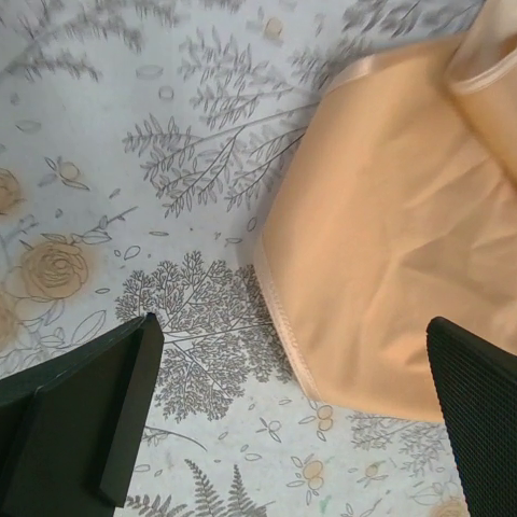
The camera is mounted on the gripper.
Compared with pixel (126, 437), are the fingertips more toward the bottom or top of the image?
top

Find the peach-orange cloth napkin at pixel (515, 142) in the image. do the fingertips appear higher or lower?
lower

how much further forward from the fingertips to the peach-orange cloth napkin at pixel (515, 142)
0.136m

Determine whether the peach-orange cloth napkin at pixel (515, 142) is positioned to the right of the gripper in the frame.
yes

